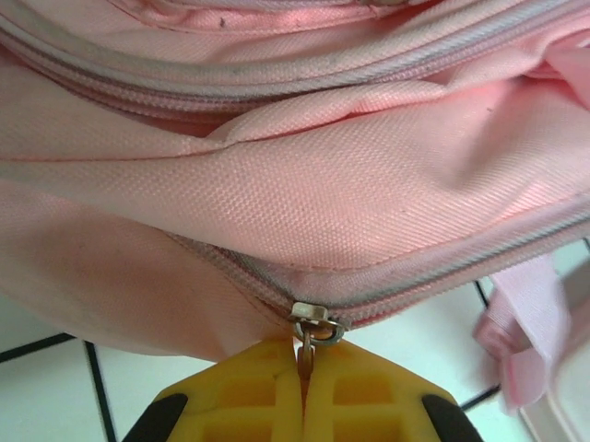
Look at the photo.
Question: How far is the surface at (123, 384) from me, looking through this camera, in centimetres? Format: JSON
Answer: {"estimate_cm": 15.0}

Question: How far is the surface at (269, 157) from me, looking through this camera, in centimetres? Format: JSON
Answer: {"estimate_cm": 7.5}

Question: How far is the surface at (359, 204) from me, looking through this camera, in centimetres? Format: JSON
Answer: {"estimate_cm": 7.6}

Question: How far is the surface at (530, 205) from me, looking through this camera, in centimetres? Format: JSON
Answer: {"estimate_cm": 8.4}

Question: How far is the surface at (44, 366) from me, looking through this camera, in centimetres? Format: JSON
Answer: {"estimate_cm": 14.5}

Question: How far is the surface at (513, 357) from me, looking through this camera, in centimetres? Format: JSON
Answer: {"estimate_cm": 19.2}

